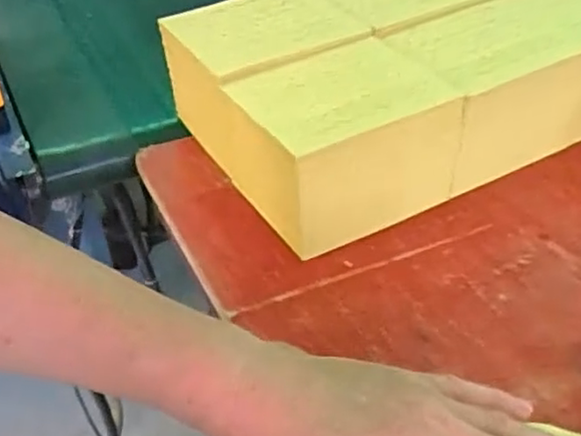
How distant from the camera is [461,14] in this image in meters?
0.659

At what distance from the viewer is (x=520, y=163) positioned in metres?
0.677

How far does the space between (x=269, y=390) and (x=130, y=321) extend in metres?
0.072

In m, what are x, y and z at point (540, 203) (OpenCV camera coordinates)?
(0.225, -0.015, 0.647)

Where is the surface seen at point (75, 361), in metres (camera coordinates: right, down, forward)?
(-0.101, 0.067, 0.297)

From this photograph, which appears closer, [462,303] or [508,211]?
[462,303]

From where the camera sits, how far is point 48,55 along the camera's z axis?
0.750m

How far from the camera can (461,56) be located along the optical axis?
23.86 inches

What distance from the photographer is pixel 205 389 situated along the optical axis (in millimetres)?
293

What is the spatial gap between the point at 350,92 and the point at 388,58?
0.208 feet

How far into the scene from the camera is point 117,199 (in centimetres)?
64.6

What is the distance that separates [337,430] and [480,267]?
0.319 m

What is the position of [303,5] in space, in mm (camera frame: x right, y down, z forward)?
(9, -204, 629)

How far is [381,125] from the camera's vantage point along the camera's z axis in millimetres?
509

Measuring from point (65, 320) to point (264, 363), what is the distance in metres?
0.095

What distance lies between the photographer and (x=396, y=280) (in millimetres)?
558

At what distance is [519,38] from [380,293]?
0.283m

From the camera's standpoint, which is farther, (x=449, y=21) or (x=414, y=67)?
(x=449, y=21)

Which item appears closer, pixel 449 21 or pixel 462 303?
pixel 462 303

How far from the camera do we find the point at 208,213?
2.004 ft
